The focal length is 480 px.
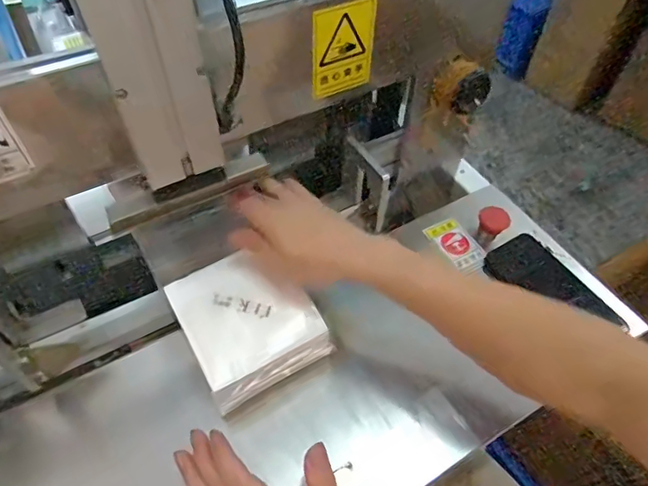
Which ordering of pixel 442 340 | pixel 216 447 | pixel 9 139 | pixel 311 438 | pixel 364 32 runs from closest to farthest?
pixel 9 139 < pixel 216 447 < pixel 364 32 < pixel 311 438 < pixel 442 340

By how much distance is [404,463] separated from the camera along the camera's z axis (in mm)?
448

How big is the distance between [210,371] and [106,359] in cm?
17.9

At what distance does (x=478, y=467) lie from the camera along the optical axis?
63.4 centimetres

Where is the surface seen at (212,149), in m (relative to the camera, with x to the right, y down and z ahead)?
(-0.089, -0.075, 0.380)

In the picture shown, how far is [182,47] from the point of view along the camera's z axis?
302 mm

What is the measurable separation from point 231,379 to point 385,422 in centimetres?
16.2

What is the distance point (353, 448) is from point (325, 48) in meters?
0.363

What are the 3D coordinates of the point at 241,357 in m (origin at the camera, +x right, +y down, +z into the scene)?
(-0.074, 0.103, 0.426)

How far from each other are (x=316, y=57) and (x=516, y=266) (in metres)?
0.348

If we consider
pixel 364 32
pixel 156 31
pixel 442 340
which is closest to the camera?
pixel 156 31

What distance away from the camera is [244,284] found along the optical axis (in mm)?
457

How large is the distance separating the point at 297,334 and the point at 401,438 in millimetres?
145

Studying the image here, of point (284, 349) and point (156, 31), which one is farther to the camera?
point (284, 349)

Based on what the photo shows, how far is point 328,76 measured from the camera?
424 millimetres

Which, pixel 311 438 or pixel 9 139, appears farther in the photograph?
pixel 311 438

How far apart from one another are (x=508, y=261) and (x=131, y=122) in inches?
17.70

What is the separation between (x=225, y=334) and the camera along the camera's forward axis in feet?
1.422

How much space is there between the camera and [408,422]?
18.70 inches

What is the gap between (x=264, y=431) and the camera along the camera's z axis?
468 millimetres

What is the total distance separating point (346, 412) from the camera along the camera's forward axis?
0.471 meters

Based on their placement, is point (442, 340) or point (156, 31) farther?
point (442, 340)

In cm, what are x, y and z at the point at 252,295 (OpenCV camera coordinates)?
(-6.8, 5.0, 45.3)
